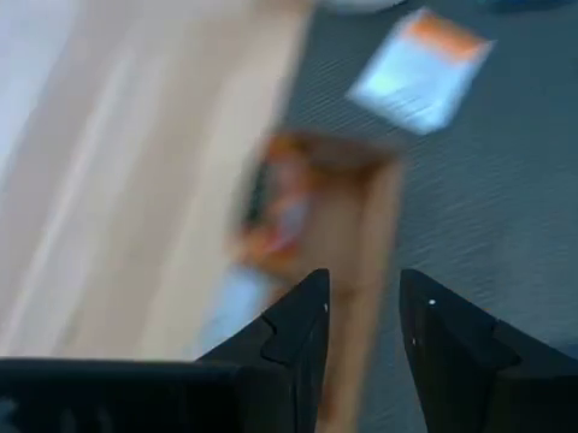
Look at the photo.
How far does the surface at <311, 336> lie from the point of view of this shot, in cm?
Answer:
6.8 centimetres
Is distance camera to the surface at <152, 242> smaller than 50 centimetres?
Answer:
yes
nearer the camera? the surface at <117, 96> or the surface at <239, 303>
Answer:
the surface at <239, 303>
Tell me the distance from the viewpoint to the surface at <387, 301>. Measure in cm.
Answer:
26.9 centimetres
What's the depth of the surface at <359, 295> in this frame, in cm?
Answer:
26.2 centimetres
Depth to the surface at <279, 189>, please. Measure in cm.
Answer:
25.6 centimetres
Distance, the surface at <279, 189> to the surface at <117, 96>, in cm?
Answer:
16.6 centimetres
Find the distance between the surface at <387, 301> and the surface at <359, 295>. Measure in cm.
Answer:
2.3 centimetres
